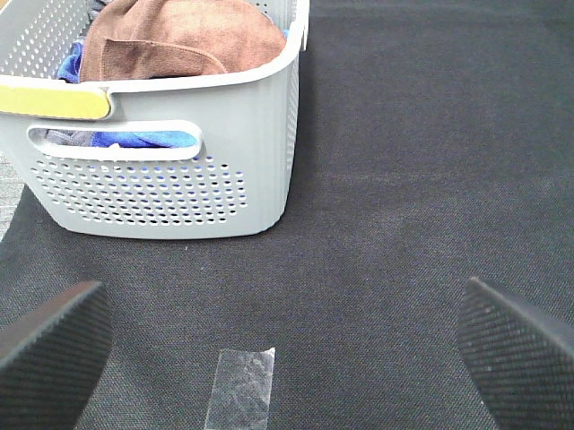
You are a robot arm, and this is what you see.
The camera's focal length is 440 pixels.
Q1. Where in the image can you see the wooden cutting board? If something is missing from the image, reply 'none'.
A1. none

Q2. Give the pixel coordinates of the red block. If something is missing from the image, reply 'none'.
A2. none

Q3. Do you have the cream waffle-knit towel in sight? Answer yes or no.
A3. No

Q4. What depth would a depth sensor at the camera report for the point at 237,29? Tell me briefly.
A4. Close to 18.0 inches.

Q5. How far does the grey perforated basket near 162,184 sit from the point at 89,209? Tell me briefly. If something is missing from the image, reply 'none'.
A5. Estimated: 3.2 inches.

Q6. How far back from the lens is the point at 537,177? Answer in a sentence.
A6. It's roughly 18.2 inches from the lens.

